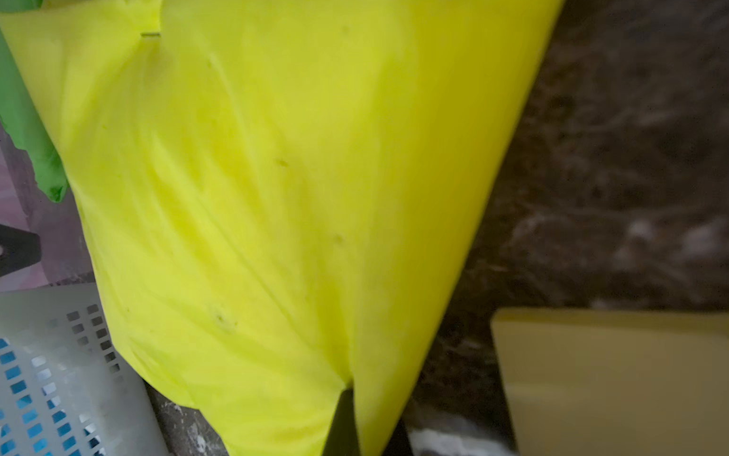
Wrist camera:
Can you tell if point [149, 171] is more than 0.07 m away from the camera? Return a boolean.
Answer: True
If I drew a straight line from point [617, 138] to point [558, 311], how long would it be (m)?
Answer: 0.034
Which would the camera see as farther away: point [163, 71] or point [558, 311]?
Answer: point [163, 71]
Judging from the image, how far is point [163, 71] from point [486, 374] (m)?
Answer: 0.121
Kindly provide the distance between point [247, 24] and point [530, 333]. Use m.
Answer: 0.089
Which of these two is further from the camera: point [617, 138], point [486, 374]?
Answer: point [486, 374]
